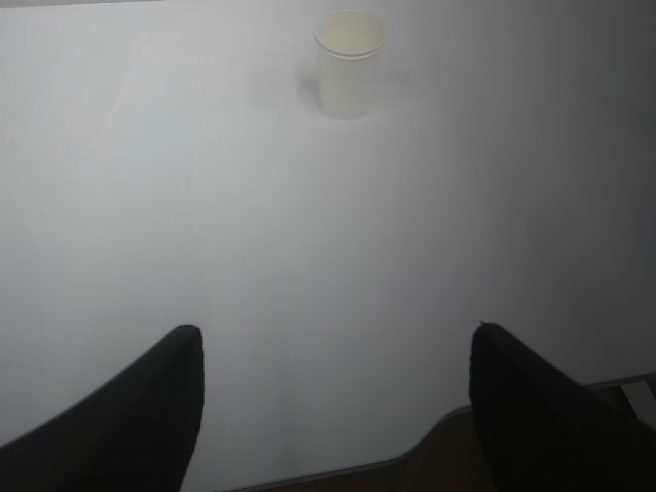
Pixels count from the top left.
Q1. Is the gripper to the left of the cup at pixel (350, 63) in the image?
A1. Yep

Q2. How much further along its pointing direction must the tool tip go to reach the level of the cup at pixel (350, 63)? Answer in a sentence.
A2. That'd be 40 centimeters.

